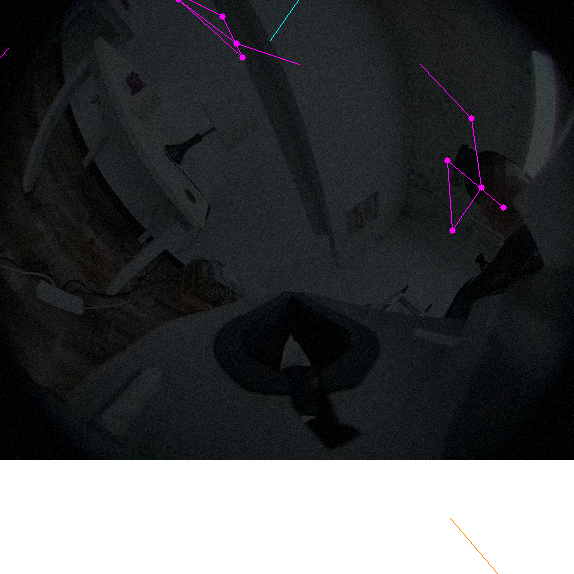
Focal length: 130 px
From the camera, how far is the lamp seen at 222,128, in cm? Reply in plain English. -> Somewhere near 37.8 centimeters.
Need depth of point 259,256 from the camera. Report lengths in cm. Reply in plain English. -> It's about 128.4 centimeters away.
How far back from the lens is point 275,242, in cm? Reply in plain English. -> Point 275,242 sits about 129.5 centimeters away.
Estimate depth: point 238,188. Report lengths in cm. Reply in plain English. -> About 92.0 centimeters.
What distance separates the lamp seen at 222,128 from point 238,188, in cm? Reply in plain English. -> 56.5 centimeters
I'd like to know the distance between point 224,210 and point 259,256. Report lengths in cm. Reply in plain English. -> I get 56.3 centimeters.
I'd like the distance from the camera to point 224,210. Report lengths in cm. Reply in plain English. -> About 95.2 centimeters.
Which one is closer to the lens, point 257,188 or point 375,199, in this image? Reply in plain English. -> The closer one is point 257,188.
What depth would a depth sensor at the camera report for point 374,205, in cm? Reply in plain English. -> The depth is 147.8 centimeters.
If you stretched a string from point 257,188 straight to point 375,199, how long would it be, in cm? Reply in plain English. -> ~132.2 centimeters
